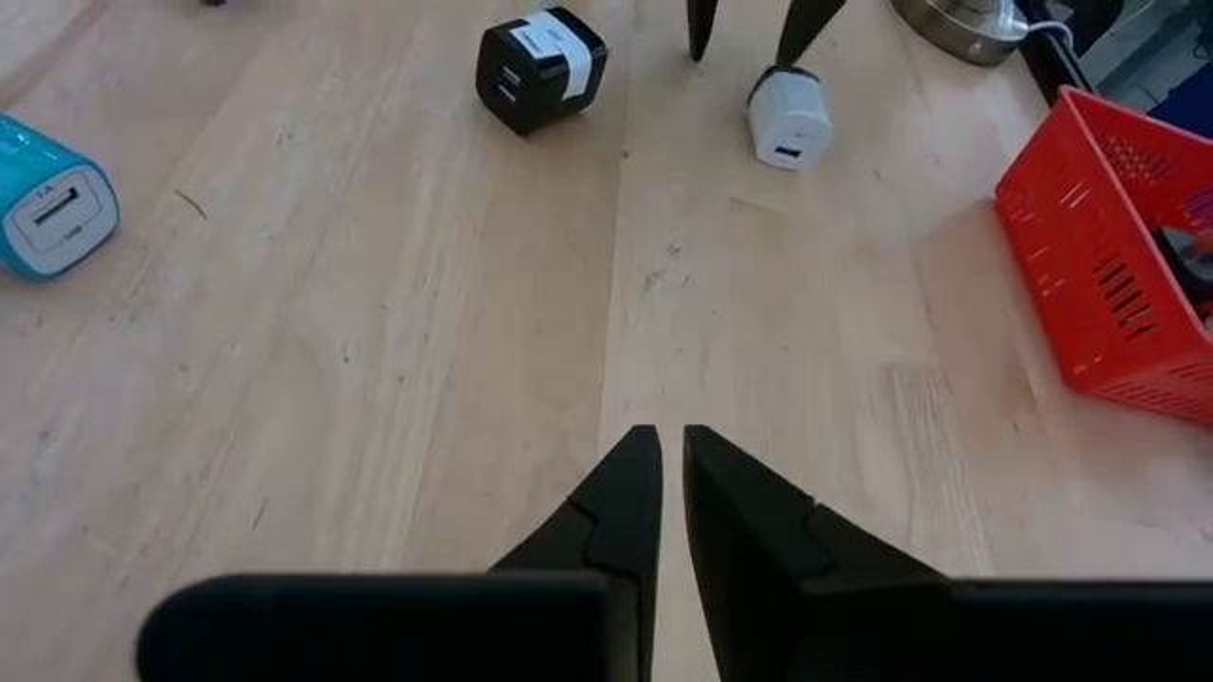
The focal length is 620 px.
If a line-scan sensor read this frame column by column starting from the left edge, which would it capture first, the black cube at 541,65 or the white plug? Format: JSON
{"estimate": "the black cube"}
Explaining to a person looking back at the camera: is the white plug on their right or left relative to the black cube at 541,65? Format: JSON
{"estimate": "left"}
